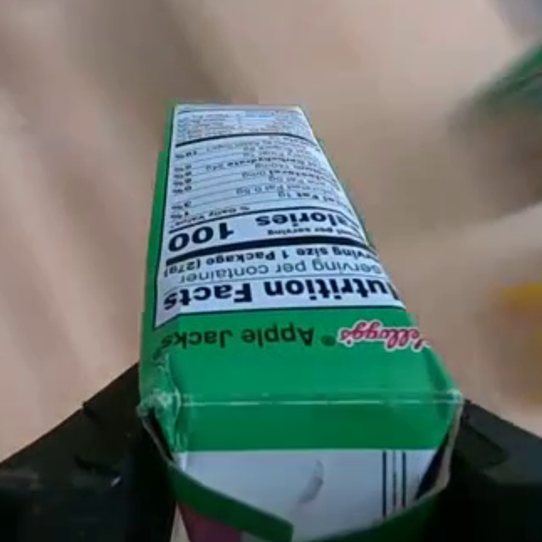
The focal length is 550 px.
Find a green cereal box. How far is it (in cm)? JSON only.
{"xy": [302, 400], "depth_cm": 6.1}
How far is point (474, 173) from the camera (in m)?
0.332
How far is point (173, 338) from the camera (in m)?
0.070
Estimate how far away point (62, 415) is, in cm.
34.6
